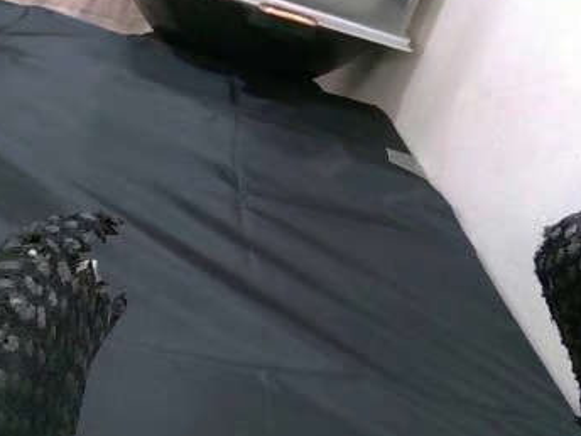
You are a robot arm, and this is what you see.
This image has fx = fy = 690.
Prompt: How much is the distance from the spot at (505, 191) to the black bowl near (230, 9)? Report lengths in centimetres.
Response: 39.9 cm.

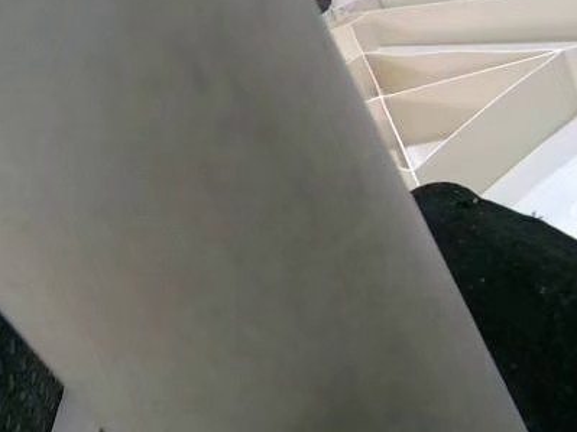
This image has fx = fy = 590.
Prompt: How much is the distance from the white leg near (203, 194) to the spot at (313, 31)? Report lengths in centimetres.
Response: 1.9 cm.

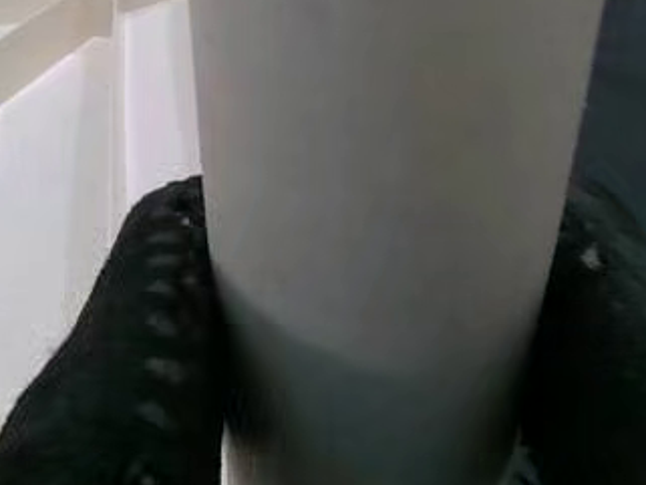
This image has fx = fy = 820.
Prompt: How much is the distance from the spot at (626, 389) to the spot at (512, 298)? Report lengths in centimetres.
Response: 1.1 cm.

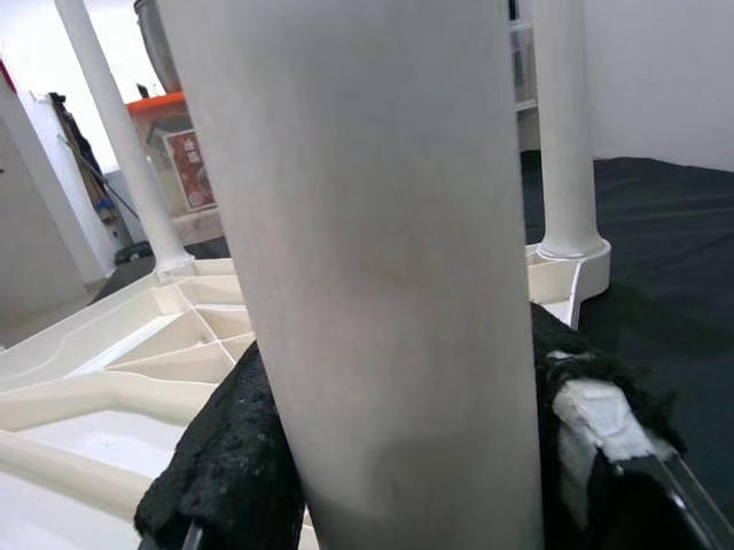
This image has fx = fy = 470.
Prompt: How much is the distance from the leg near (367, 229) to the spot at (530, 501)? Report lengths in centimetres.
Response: 4.1 cm.

